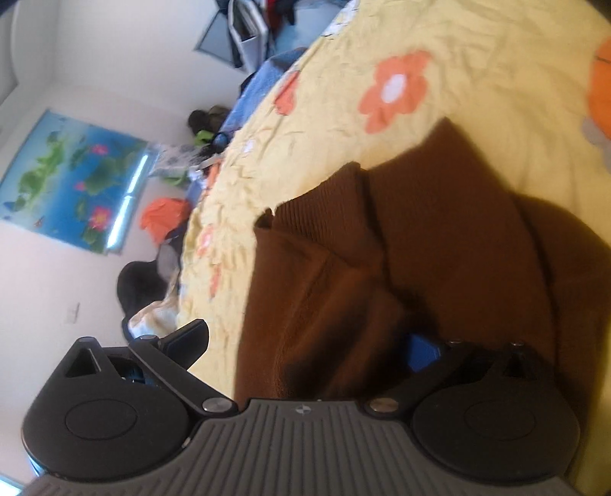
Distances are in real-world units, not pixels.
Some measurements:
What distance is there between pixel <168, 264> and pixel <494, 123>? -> Looks like 1159 mm.
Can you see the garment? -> Yes.
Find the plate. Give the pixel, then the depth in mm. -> I can't find the plate in this picture.
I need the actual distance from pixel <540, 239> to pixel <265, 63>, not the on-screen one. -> Straight line: 975 mm.
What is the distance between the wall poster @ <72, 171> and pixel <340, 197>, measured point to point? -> ~2762 mm
